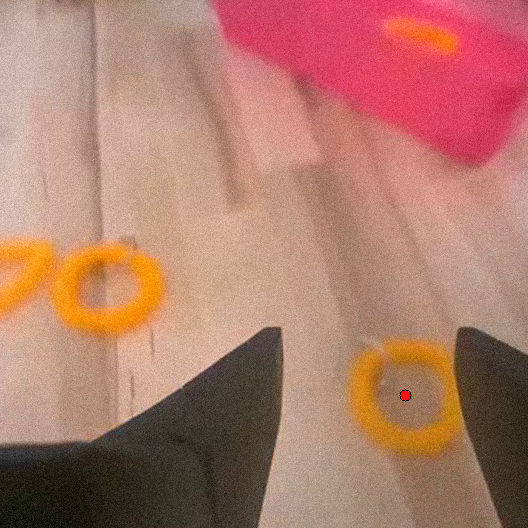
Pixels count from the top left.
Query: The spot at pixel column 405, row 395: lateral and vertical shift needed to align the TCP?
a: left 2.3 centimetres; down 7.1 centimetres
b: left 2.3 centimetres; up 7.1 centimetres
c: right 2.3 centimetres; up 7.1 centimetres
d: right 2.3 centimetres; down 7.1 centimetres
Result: d
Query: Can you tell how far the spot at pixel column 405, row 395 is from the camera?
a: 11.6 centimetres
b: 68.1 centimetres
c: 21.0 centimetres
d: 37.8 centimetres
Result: c
